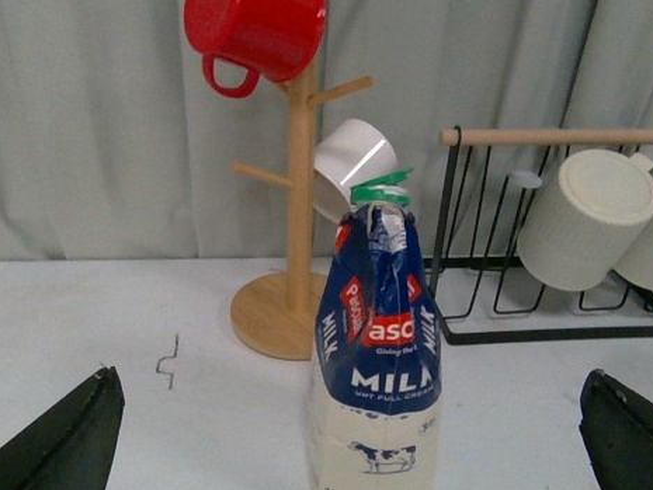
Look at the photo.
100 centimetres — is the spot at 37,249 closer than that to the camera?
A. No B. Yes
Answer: B
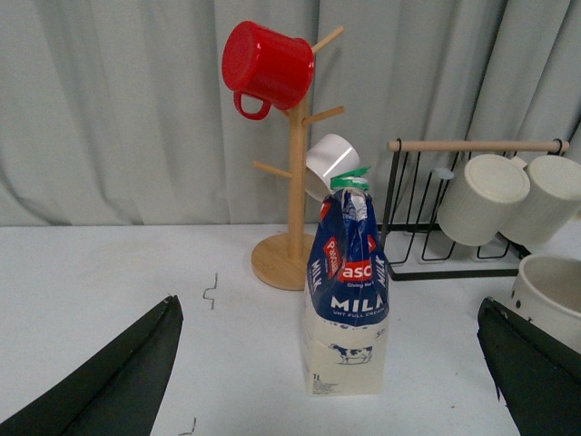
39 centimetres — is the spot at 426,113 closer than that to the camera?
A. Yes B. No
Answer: B
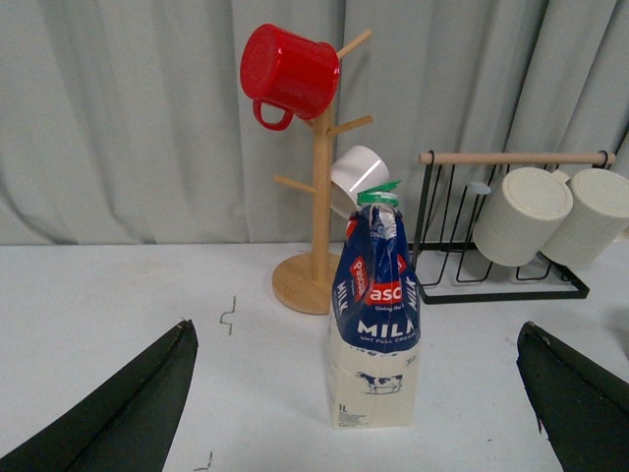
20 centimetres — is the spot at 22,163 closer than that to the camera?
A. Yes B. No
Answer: B
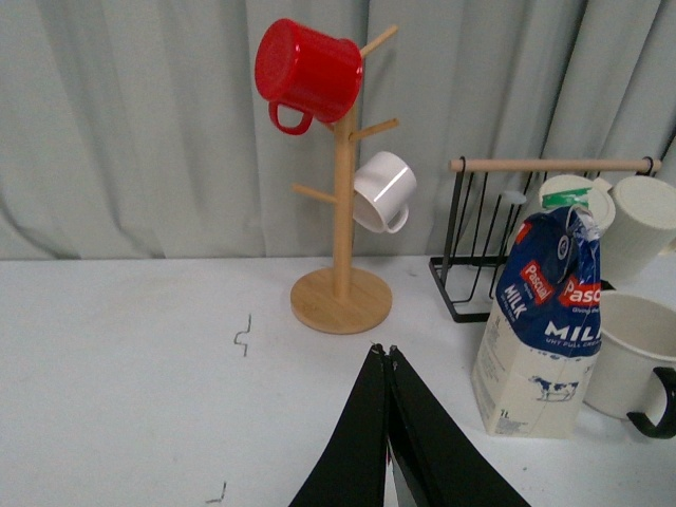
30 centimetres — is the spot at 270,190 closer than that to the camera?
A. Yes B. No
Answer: B
